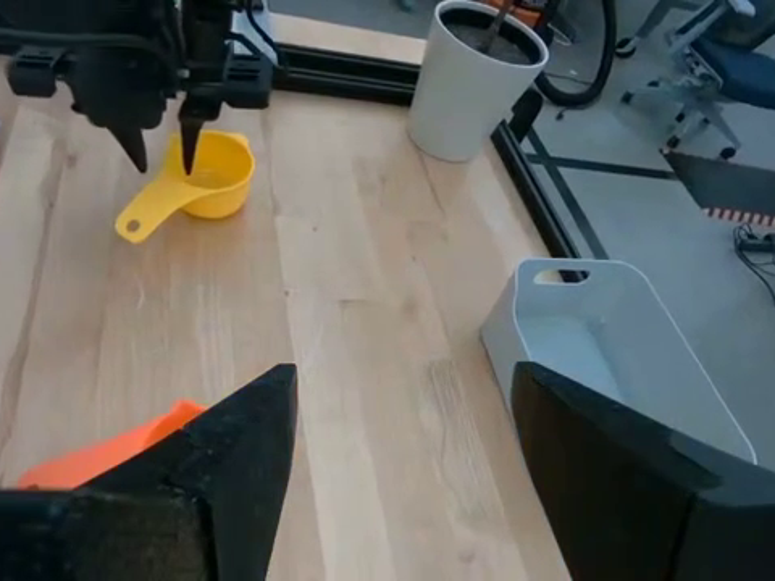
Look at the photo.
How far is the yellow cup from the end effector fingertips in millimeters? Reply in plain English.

Right now, the yellow cup is 362 mm from the gripper tips.

